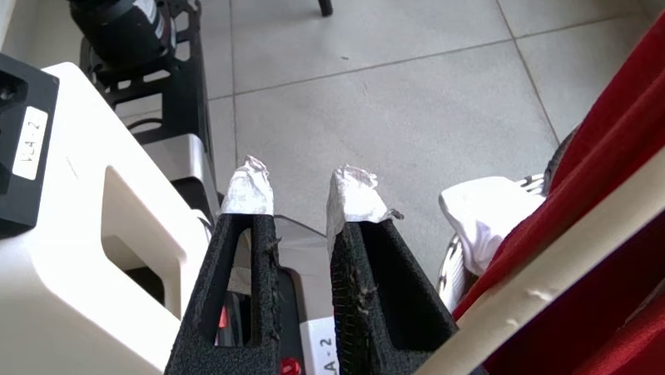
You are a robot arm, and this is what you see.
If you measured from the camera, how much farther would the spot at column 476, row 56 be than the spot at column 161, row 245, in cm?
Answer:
79.8 centimeters
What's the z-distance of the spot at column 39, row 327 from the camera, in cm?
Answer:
25.2 centimeters
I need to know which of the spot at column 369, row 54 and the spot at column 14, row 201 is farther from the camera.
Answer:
The spot at column 369, row 54
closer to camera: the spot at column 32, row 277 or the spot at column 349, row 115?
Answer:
The spot at column 32, row 277
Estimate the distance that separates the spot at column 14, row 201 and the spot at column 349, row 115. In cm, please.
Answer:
97.4 centimeters
